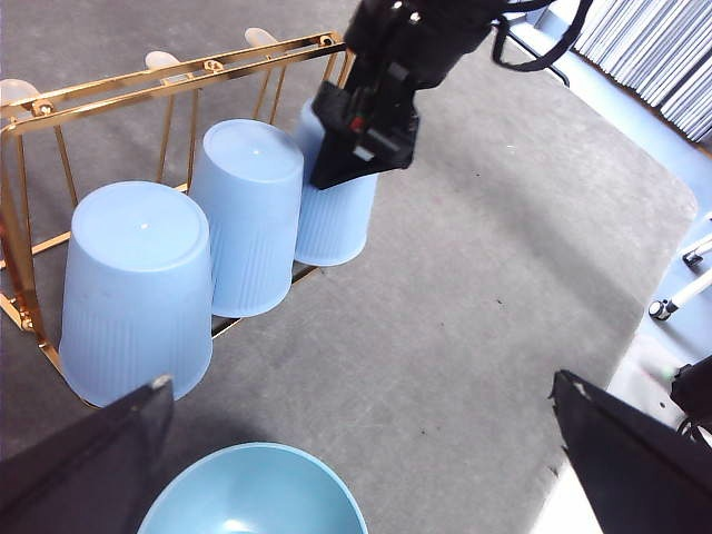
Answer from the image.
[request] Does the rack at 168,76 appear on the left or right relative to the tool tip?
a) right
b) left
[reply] b
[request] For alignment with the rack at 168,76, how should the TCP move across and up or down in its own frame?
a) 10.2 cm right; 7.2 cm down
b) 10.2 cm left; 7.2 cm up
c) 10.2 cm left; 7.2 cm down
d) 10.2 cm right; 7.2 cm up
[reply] b
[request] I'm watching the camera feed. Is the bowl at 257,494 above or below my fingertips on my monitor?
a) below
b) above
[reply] a
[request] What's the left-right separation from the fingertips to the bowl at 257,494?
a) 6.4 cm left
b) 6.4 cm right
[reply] a
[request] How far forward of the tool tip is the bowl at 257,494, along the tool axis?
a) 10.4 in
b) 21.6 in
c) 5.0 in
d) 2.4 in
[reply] c
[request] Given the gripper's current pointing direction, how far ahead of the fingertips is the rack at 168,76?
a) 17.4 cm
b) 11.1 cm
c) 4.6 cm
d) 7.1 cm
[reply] a
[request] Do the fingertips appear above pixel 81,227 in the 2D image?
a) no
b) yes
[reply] a
